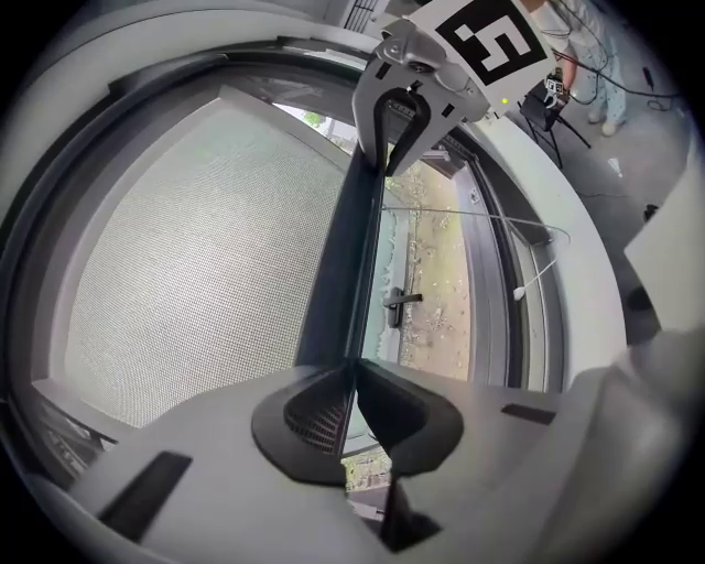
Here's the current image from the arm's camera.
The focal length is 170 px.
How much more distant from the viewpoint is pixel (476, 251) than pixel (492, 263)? Around 6.7 cm.
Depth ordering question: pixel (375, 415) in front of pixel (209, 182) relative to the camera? Yep.
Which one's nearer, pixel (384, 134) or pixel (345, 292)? Pixel (345, 292).
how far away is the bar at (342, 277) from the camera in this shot Around 11.9 cm.
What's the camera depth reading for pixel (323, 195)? Around 42.9 cm.
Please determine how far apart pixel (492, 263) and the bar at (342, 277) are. Around 32.5 cm.
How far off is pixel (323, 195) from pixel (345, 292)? Around 40.2 cm.
